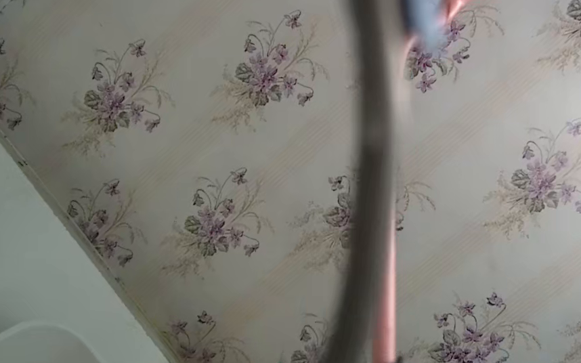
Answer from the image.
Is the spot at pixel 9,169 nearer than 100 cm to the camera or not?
yes
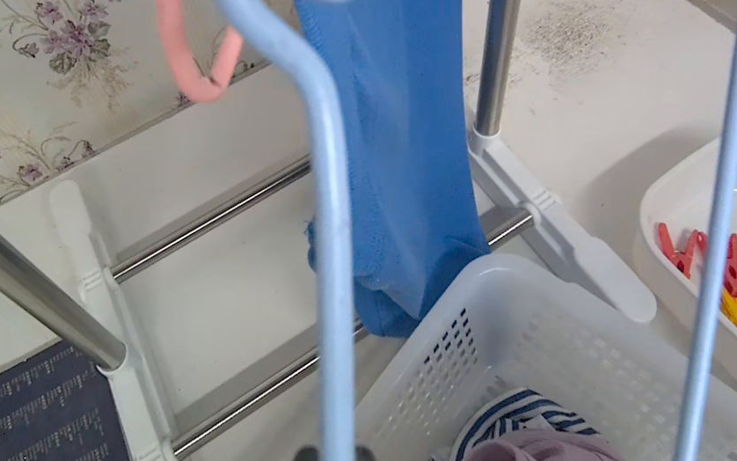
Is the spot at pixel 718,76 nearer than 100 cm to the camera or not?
yes
